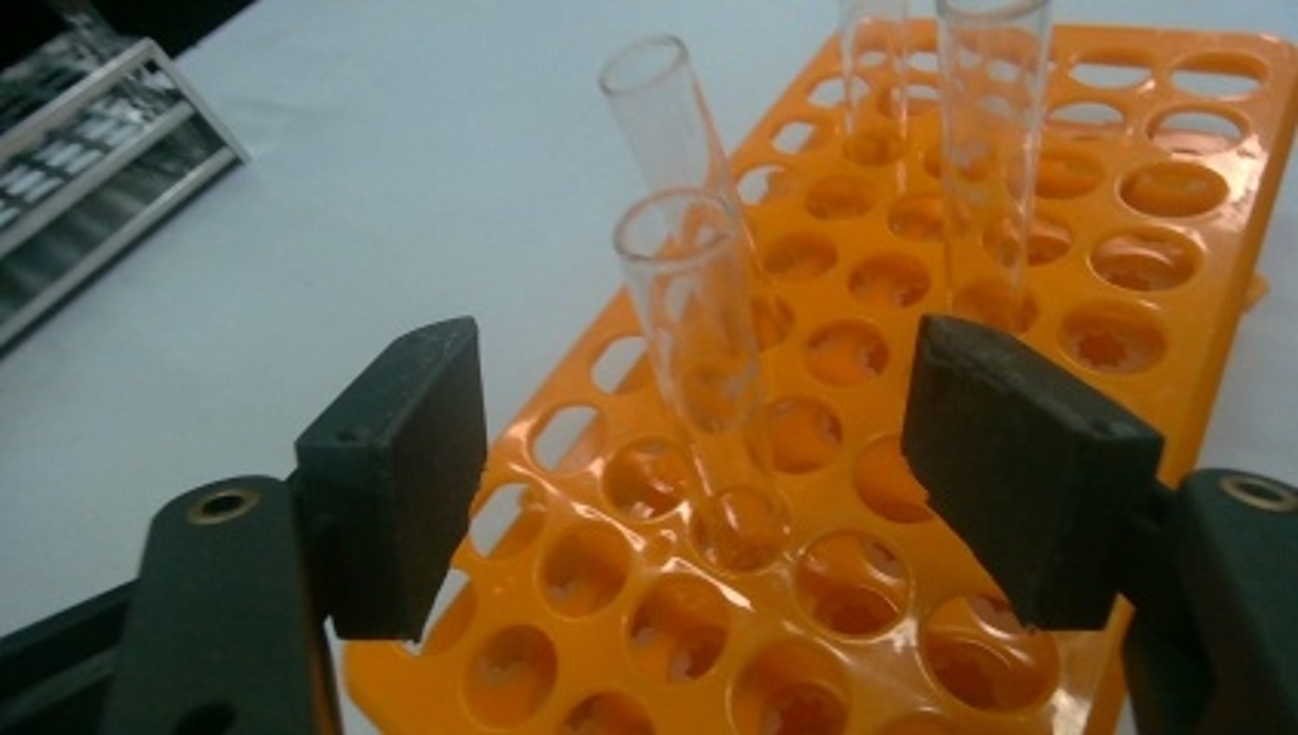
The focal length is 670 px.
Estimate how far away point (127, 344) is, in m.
0.307
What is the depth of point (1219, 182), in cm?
14.4
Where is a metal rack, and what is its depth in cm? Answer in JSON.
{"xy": [114, 142], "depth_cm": 34.1}
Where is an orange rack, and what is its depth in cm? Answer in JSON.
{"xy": [598, 635], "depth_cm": 12.0}
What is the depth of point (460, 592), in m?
0.136
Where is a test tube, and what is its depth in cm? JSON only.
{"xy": [993, 32], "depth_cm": 9.2}
